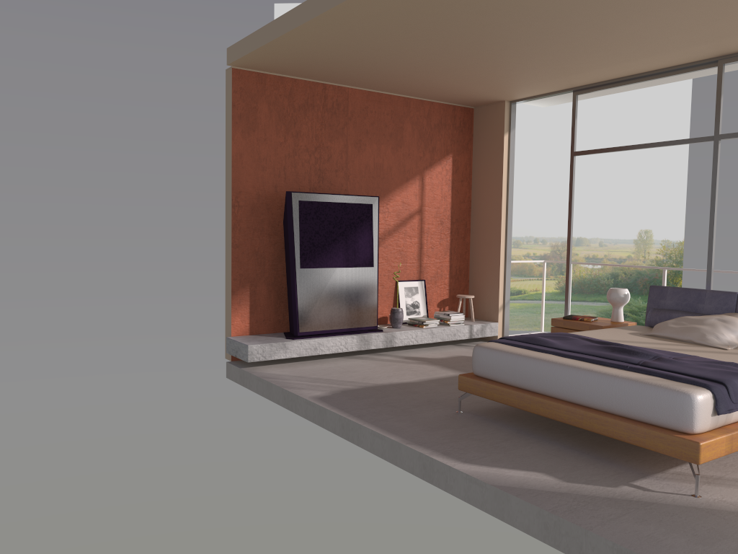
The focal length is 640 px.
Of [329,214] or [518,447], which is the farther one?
[329,214]

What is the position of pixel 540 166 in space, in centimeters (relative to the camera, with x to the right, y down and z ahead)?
(662, -425, 2472)

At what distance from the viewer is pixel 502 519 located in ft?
11.8

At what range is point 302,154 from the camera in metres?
7.30

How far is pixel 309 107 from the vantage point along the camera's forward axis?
24.0 feet

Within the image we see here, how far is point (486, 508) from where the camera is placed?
3.69 metres

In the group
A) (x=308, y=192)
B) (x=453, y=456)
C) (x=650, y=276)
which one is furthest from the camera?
(x=650, y=276)

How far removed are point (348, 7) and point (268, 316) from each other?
352 cm

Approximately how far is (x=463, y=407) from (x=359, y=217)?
2.84 m

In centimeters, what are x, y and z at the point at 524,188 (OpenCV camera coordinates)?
(603, -343, 2483)

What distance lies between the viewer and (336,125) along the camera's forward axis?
296 inches

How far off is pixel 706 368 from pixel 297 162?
4.76 metres

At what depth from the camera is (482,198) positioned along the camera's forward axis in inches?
340

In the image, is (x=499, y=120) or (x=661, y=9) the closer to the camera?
(x=661, y=9)

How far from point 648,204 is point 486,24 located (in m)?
21.5

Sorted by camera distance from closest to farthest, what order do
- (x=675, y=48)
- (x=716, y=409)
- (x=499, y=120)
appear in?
(x=716, y=409) < (x=675, y=48) < (x=499, y=120)

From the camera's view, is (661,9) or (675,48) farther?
(675,48)

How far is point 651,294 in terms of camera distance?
20.6 feet

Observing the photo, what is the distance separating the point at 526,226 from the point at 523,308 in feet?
10.6

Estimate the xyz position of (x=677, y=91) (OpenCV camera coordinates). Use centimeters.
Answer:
(1163, -699, 2406)

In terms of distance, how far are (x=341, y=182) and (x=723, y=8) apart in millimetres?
4203

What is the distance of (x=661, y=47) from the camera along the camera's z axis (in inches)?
230

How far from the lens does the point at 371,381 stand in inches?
241
